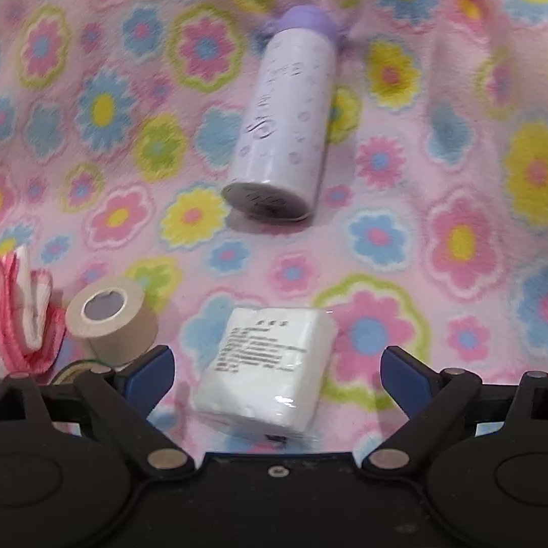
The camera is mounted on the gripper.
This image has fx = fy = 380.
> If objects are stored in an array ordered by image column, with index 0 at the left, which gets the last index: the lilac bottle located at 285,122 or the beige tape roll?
The lilac bottle
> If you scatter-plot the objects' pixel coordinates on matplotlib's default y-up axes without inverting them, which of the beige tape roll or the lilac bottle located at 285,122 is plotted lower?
The lilac bottle
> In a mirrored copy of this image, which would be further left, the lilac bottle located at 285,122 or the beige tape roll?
The lilac bottle
